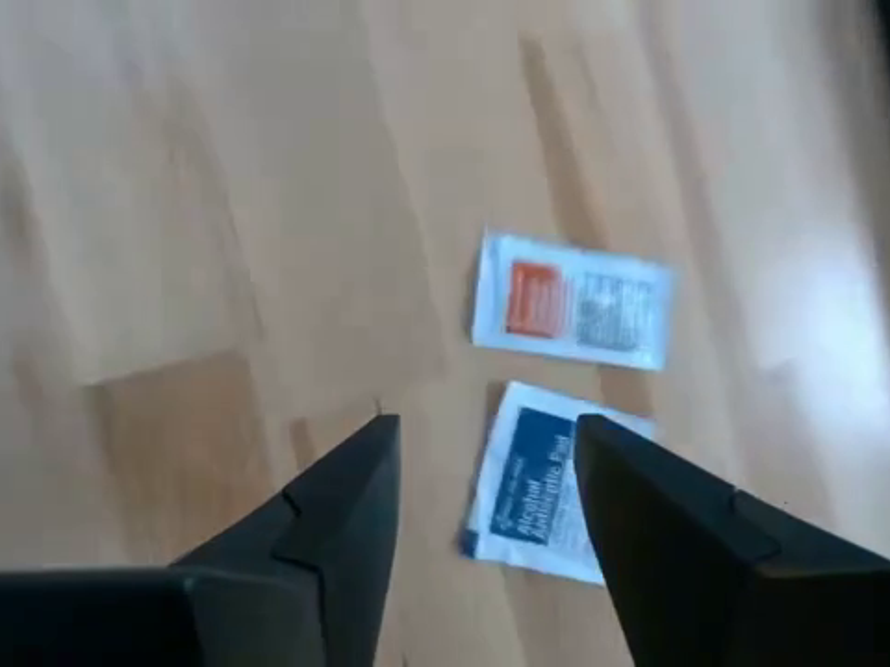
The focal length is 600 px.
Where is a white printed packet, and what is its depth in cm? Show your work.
Pixel: (525, 527)
Endpoints: (534, 569), (580, 401)
Apparent size = √((580 − 534)² + (569 − 401)²) = 174 px
Physical size ≈ 5.0 cm
Depth = focal length × physical size / apparent size = 600 × 5.0 / 174 = 17.2 cm
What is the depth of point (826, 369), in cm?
20.5
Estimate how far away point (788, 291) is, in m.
0.201
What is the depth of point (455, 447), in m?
0.168
